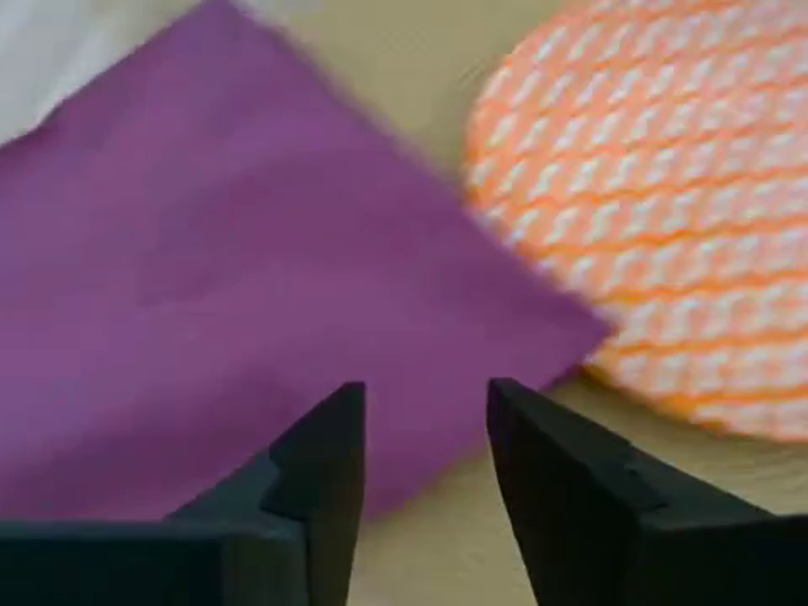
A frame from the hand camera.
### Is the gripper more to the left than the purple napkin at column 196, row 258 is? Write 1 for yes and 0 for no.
0

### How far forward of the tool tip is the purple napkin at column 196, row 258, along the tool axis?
The purple napkin at column 196, row 258: 0.117 metres.

